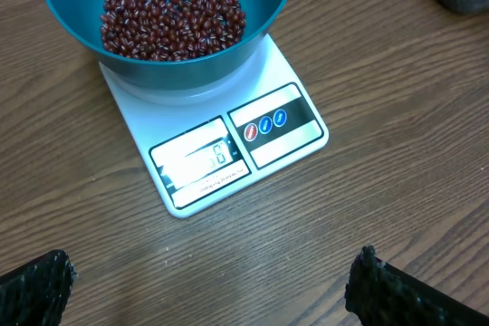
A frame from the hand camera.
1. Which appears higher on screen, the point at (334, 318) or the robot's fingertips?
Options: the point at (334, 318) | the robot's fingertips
the robot's fingertips
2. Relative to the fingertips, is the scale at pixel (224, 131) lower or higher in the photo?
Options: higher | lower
higher
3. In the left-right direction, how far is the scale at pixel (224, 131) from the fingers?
0.3 inches to the right
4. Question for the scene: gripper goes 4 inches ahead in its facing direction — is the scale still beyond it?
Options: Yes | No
Yes
